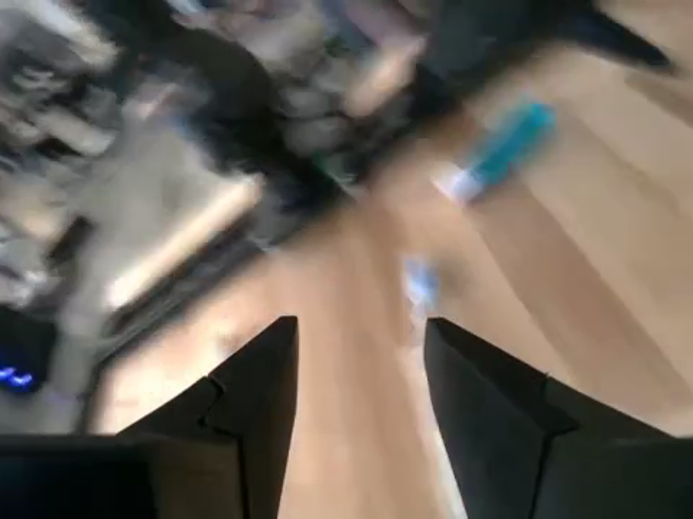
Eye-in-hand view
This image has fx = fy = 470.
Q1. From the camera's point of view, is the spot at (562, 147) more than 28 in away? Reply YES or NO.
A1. NO

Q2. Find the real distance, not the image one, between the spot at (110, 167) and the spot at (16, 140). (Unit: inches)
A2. Roughly 28.6 in in a straight line.

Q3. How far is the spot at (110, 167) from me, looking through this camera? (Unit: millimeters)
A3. Close to 4091 mm.

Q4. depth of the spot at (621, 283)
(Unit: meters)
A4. Its depth is about 0.257 m.

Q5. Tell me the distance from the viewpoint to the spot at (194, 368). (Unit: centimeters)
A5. Looks like 47.5 cm.

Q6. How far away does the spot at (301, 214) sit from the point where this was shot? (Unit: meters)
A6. Close to 0.478 m.

